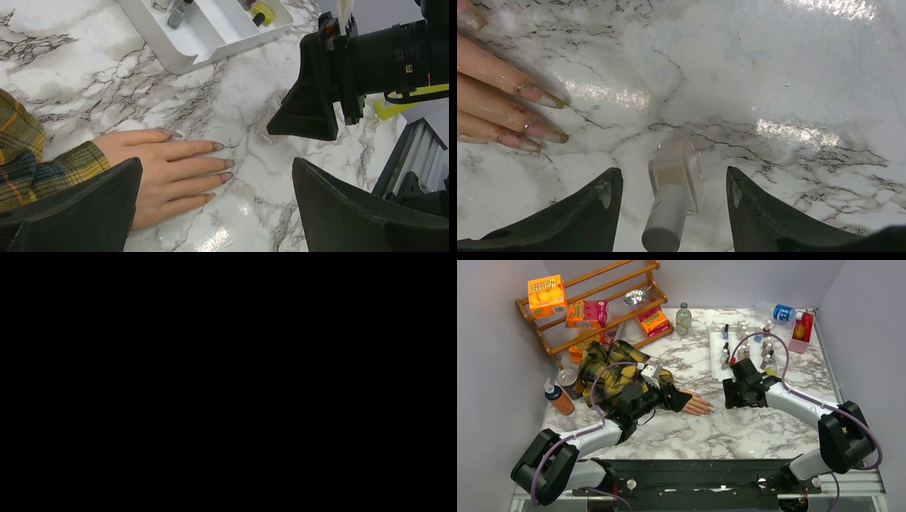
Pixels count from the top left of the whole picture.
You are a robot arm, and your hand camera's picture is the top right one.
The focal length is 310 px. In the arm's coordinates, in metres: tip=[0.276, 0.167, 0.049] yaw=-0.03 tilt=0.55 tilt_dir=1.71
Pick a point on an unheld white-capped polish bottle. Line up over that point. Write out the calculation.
Unheld white-capped polish bottle: pixel (666, 219)
Spot straight below the gripper: (672, 174)
Error right in the picture ≈ 0.001 m
Error up in the picture ≈ -0.005 m
Picture right, in the arm's axes = (cos(yaw), sin(yaw)) = (cos(-0.03), sin(-0.03)) = (1.000, -0.030)
Picture up, in the arm's axes = (-sin(yaw), cos(yaw)) = (0.030, 1.000)
Move = error right · picture right + error up · picture up = 0.001 · (1.000, -0.030) + (-0.005) · (0.030, 1.000) = (0.001, -0.005) m
New position = tip + move = (0.276, 0.167) + (0.001, -0.005) = (0.277, 0.162) m
Length of the move = √(0.001² + (-0.005)²) = 0.005 m
Lined up to begin with (within 0.02 m)? 0.005 < 0.02, so yes
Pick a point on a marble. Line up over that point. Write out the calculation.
Marble: pixel (787, 59)
Spot straight below the gripper: (672, 174)
Error right in the picture ≈ 0.056 m
Error up in the picture ≈ 0.051 m
Picture right, in the arm's axes = (cos(yaw), sin(yaw)) = (cos(-0.03), sin(-0.03)) = (1.000, -0.030)
Picture up, in the arm's axes = (-sin(yaw), cos(yaw)) = (0.030, 1.000)
Move = error right · picture right + error up · picture up = 0.056 · (1.000, -0.030) + 0.051 · (0.030, 1.000) = (0.058, 0.049) m
New position = tip + move = (0.276, 0.167) + (0.058, 0.049) = (0.334, 0.216) m
Length of the move = √(0.058² + 0.049²) = 0.076 m
Lined up to begin with (within 0.02 m)? 0.076 ≥ 0.02, so no
